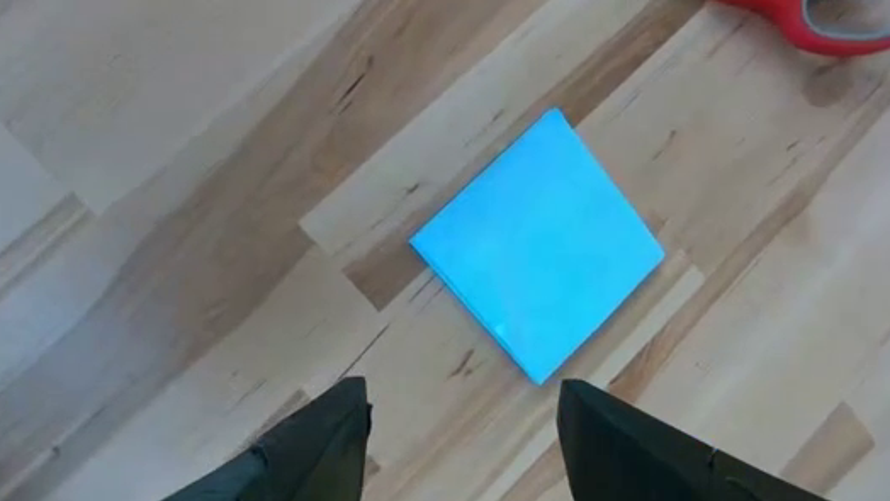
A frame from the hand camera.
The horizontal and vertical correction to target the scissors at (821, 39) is 16 cm right and 9 cm up.
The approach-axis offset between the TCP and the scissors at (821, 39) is 16 cm.
